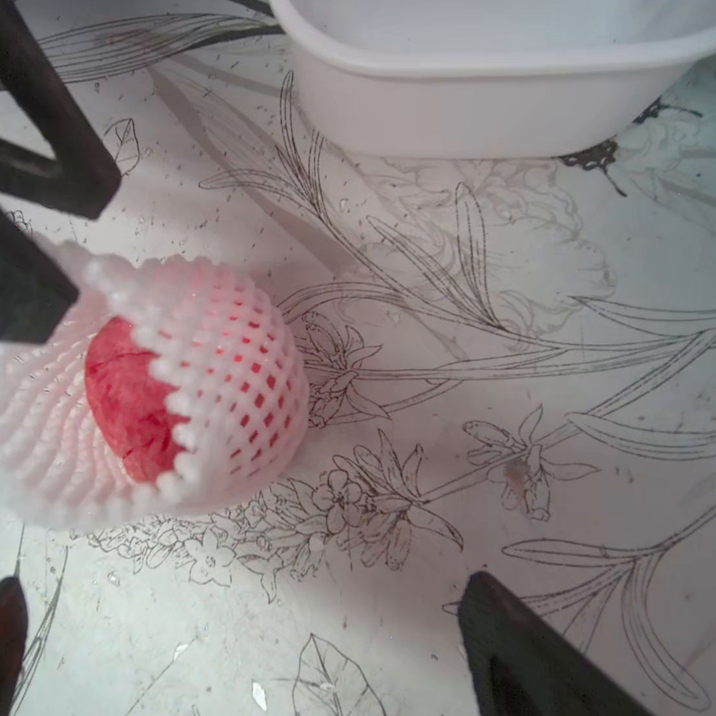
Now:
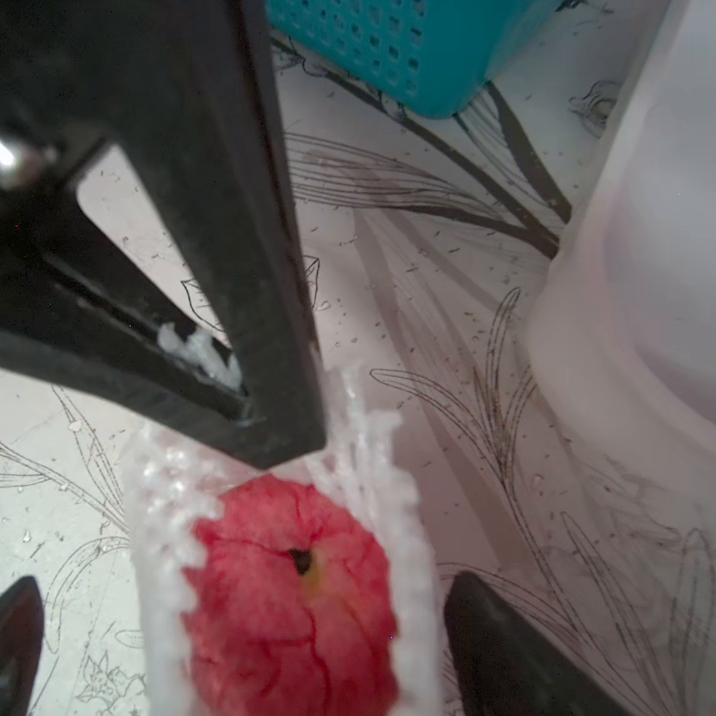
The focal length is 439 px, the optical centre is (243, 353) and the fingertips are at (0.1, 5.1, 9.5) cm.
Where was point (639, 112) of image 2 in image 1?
out of view
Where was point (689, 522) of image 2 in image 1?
[454, 180]
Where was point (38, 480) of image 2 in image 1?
out of view
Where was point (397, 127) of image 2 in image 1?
out of view
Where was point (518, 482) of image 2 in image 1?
[330, 211]
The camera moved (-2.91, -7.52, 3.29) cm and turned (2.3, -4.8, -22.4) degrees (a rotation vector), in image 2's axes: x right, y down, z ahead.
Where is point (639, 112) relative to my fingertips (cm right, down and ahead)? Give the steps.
Match in image 1: out of view, so can't triangulate
Depth by eye ≈ 13.4 cm
Right of the camera ≈ 12.1 cm
Down from the camera ≈ -6.9 cm
Offset = (right, down, depth) − fingertips = (12.1, -6.9, 13.4) − (0.1, 5.1, 9.5) = (12.0, -12.0, 3.9) cm
If I closed now, would that point be between the fingertips? no
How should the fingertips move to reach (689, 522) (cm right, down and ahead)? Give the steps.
Match in image 1: (454, 180)
Lens distortion: small, but non-square pixels can throw off triangulation
Depth by eye ≈ 15.4 cm
Right of the camera ≈ 15.7 cm
Down from the camera ≈ 5.5 cm
Offset = (right, down, depth) − fingertips = (15.7, 5.5, 15.4) − (0.1, 5.1, 9.5) = (15.6, 0.4, 5.9) cm
If I closed now, would that point be between the fingertips? no
